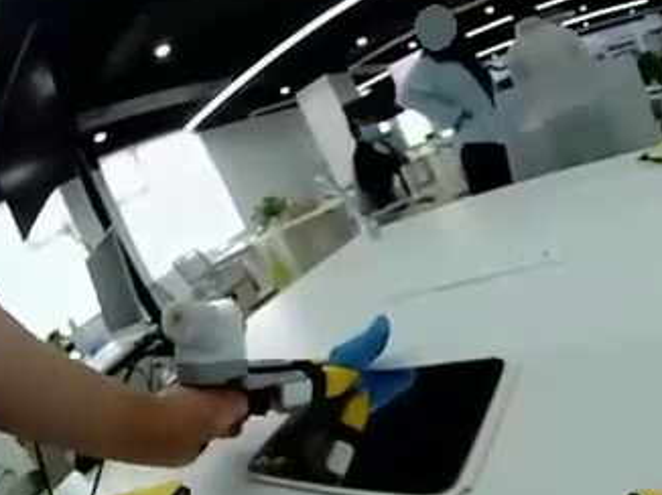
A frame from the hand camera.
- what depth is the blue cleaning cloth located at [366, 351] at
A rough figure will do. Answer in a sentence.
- Looking through the camera, the blue cleaning cloth located at [366, 351] is about 44 cm away.
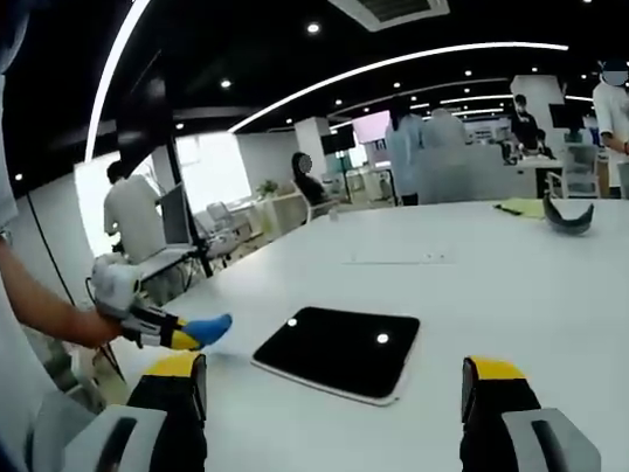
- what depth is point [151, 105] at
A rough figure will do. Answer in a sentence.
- Looking through the camera, point [151, 105] is about 64 cm away.
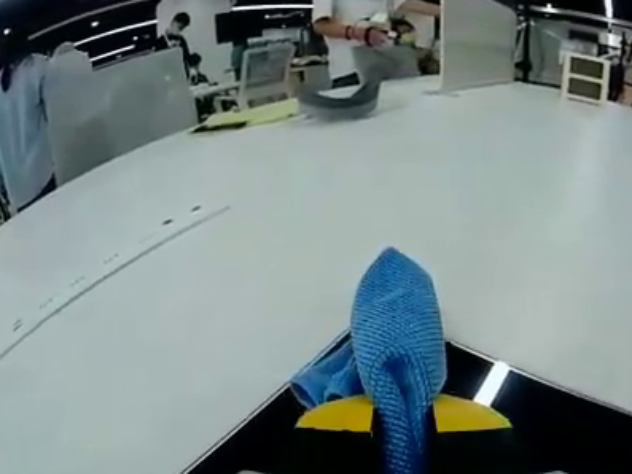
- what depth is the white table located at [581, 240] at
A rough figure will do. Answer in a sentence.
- Looking through the camera, the white table located at [581, 240] is about 20 cm away.
